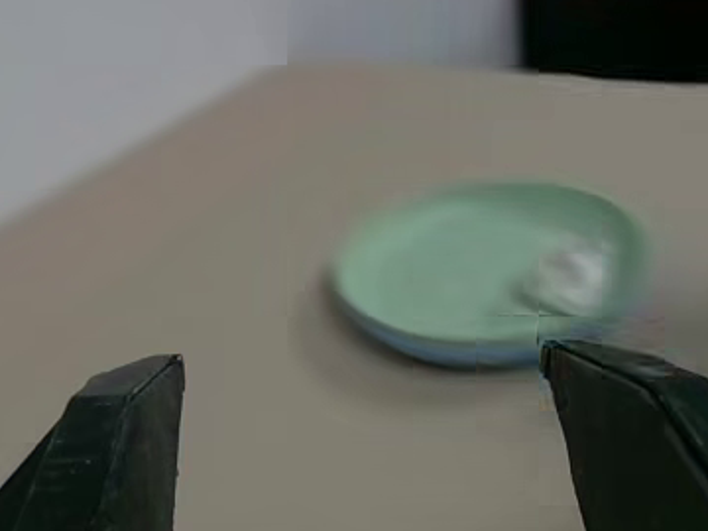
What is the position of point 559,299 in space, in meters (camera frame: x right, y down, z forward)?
(0.116, 0.020, 0.454)

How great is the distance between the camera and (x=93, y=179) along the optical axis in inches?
29.68

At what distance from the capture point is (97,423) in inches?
2.88

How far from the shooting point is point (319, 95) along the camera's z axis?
0.847 m

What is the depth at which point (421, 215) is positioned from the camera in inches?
21.90

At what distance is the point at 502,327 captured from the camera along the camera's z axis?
1.462ft

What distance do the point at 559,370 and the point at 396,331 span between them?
0.329 m

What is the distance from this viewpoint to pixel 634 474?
0.268 feet

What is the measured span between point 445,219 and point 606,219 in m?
0.107

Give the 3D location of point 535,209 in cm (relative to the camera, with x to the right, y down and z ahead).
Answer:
(12.4, -3.8, 54.7)

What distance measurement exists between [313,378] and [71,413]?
14.36 inches

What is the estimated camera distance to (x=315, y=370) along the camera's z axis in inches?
17.44

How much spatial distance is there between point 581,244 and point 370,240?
0.439 ft

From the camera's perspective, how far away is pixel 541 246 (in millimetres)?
509

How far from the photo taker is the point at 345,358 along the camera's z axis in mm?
448

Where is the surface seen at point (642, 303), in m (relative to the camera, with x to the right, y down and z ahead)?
(0.162, 0.022, 0.452)
